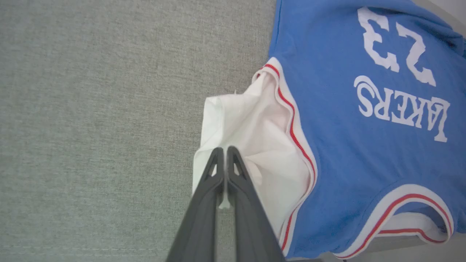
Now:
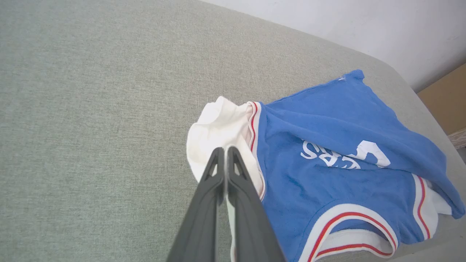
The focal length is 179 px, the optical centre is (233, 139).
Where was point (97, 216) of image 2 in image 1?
[132, 173]
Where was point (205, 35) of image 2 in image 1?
out of view
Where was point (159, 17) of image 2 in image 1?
out of view
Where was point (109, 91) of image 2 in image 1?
[140, 13]
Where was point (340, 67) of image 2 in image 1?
hidden
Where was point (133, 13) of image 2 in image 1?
out of view
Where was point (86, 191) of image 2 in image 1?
[117, 141]
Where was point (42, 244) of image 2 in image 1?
[69, 200]
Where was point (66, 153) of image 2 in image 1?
[90, 92]
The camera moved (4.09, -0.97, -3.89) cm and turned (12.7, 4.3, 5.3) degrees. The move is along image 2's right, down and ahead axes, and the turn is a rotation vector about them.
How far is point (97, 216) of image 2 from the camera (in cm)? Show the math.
Match in image 1: (132, 173)
Lens distortion: too large to triangulate
Estimated depth: about 15.1 cm
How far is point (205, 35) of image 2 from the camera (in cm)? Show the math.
Match in image 1: out of view, so can't triangulate
Estimated depth: about 28.6 cm
